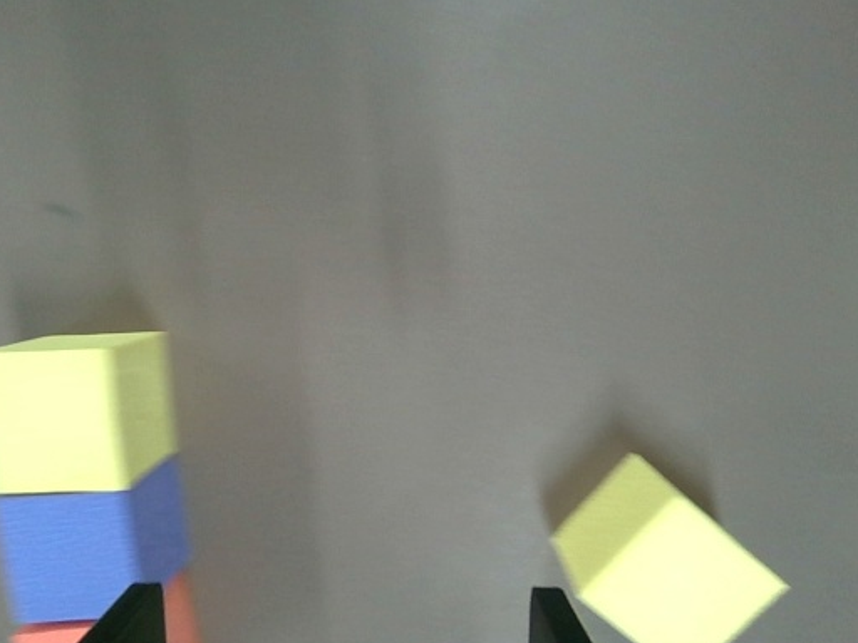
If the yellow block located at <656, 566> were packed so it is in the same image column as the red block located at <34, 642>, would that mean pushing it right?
no
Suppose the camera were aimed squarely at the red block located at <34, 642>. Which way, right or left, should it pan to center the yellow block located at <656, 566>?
right
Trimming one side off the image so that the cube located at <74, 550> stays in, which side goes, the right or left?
right
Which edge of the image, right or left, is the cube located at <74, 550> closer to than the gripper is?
left
